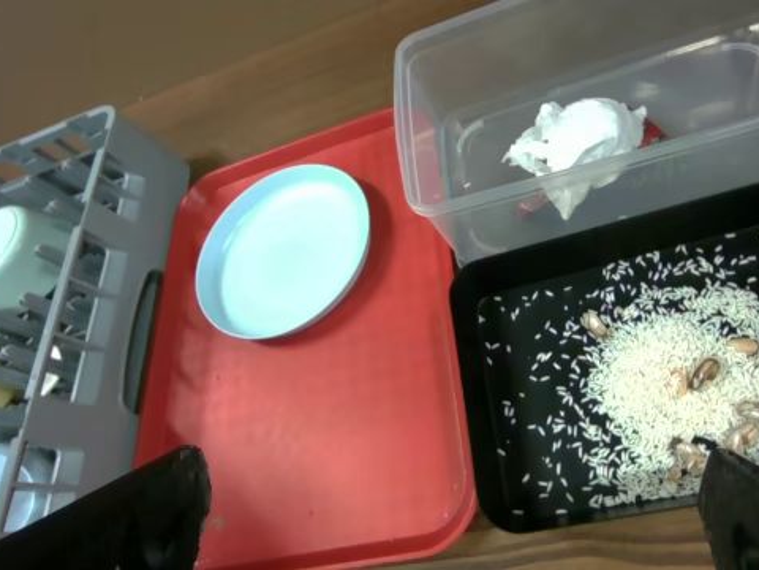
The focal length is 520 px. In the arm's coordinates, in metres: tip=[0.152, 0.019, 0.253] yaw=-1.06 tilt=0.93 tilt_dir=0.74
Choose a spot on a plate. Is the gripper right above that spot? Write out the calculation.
Plate: at (285, 250)
Where the gripper would land: (575, 523)
Error right in the image ≈ -0.252 m
Error up in the image ≈ 0.239 m
Image right, in the arm's axes = (cos(yaw), sin(yaw)) = (cos(-1.06), sin(-1.06)) = (0.489, -0.872)
Image up, in the arm's axes = (-sin(yaw), cos(yaw)) = (0.872, 0.489)
Move = error right · image right + error up · image up = -0.252 · (0.489, -0.872) + 0.239 · (0.872, 0.489) = (0.085, 0.337) m
New position = tip + move = (0.152, 0.019) + (0.085, 0.337) = (0.237, 0.356) m
Distance to move = √(0.085² + 0.337²) = 0.348 m
Lined up (within 0.02 m)? 0.348 ≥ 0.02, so no
